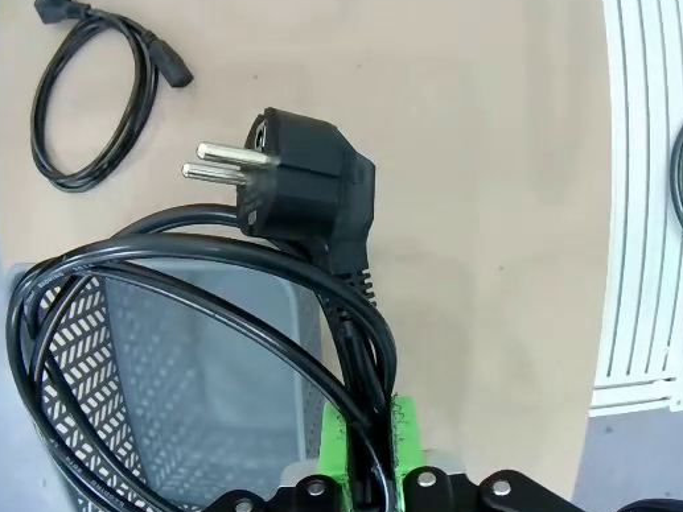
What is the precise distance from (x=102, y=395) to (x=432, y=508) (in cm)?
40.1

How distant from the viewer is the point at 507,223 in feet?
1.205

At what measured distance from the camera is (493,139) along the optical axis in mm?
355

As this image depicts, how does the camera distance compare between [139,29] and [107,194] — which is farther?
[107,194]

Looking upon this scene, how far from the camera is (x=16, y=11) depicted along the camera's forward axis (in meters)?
0.368

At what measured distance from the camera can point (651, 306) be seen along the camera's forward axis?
20.32 inches

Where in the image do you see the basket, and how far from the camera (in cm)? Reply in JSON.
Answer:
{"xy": [190, 396], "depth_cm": 42.5}

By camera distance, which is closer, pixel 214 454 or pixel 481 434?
pixel 481 434

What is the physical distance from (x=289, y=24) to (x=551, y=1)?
21.3 cm

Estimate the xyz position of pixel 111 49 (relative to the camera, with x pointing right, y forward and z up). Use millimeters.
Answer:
(-208, 369, 187)

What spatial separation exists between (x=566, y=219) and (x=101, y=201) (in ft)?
1.329

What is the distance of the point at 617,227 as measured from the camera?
0.497 meters

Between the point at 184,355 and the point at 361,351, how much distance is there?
0.330 m

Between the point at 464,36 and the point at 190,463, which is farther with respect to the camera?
the point at 190,463

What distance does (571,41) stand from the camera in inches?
13.01

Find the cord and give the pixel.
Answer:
(209, 304)

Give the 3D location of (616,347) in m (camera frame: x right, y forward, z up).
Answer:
(0.352, 0.535, -0.115)

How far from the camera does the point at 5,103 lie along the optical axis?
0.388 m

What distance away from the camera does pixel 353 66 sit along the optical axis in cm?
35.5
